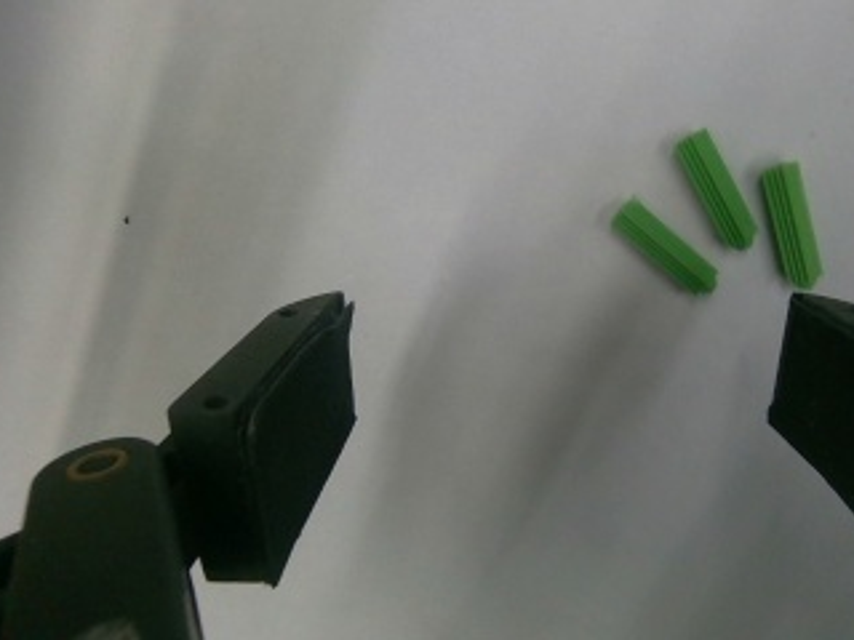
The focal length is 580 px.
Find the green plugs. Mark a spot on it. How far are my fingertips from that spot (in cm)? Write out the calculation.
Where the fingertips would meet: at (557, 353), depth ≈ 11.2 cm
Green plugs: at (716, 190), depth ≈ 11.8 cm
Ahead = object depth - fingertip depth = 11.8 - 11.2 = 0.6 cm
Right of the fingertips ≈ 3.3 cm
Down from the fingertips ≈ -3.3 cm
Distance = √(ahead² + right² + down²) = √(0.6² + 3.3² + (-3.3)²) = 4.7 cm
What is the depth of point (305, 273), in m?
0.135
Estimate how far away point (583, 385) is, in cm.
13.3
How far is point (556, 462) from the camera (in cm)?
13.8
